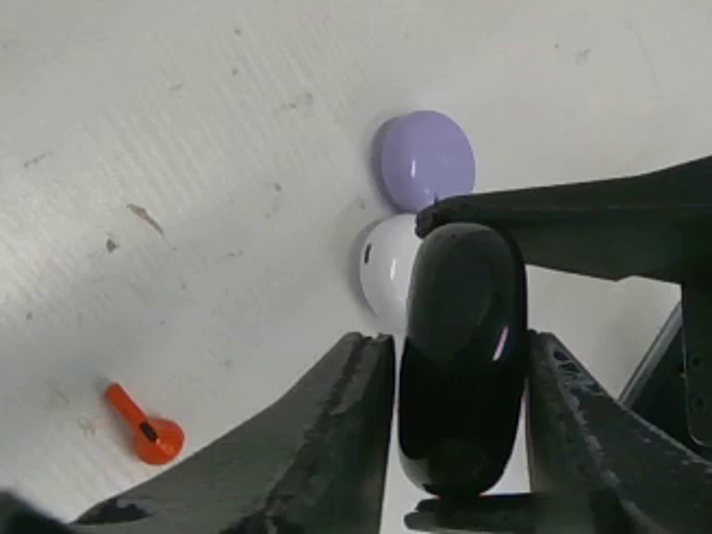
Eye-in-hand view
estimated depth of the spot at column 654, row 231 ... 15.6 centimeters
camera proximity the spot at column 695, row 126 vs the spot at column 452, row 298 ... the spot at column 452, row 298
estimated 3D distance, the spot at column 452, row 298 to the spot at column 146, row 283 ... 18.8 centimeters
